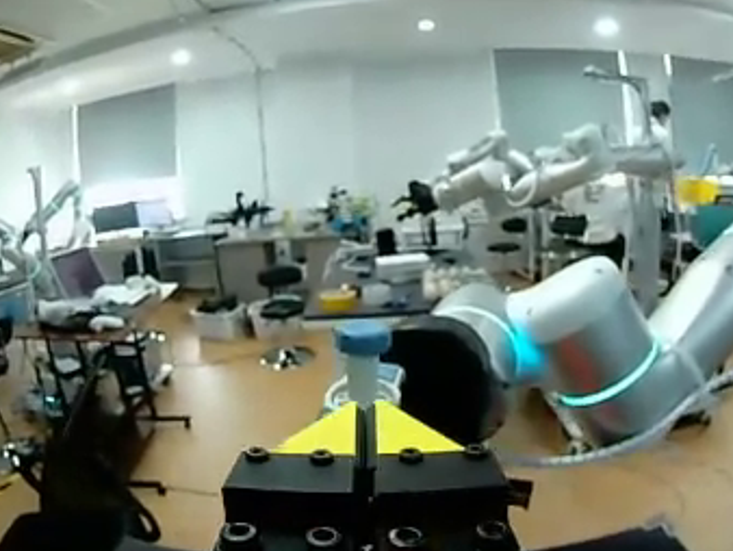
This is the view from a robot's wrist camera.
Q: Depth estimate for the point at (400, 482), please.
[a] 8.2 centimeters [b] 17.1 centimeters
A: a
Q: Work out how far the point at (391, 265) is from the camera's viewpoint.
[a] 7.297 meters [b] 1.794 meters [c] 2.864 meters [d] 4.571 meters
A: b
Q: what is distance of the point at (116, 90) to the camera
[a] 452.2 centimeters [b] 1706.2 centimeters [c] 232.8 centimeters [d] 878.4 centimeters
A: a
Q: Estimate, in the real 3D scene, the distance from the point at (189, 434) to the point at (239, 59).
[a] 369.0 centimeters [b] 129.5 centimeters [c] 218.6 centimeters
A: a
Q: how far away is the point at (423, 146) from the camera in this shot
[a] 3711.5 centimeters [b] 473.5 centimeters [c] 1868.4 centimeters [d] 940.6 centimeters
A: b
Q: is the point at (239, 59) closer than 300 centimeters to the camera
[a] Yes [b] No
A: b
